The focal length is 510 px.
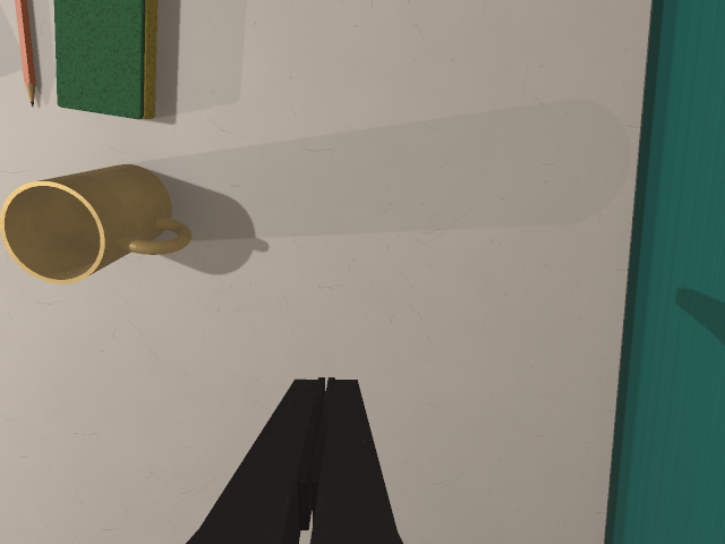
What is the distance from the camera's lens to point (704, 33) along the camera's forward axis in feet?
1.180

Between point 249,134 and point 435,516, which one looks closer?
point 249,134

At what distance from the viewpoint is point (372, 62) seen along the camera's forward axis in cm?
40.2

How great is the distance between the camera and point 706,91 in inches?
14.21

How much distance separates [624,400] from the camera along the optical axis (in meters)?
0.519

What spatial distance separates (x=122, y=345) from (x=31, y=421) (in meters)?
0.137

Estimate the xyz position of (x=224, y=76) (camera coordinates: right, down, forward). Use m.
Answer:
(-0.111, -0.158, 0.408)

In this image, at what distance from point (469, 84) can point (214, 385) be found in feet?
1.180

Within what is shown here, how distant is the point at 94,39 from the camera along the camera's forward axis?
0.377 metres

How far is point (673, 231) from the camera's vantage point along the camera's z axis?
413 millimetres

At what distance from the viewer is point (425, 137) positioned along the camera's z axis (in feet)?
1.371

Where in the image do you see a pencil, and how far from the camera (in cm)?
(26,48), 39.9 cm

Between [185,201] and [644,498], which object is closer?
[185,201]

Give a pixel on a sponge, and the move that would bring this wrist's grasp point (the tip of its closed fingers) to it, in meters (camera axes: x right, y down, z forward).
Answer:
[107,56], offset (-0.184, -0.192, 0.259)

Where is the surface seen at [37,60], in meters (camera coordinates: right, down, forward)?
(-0.263, -0.171, 0.409)

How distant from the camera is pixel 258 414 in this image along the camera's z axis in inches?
19.77

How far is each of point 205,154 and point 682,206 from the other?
0.389 m

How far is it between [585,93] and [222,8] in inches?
11.57

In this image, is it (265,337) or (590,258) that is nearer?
(590,258)

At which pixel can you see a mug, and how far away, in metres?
(71, 232), 0.403 metres
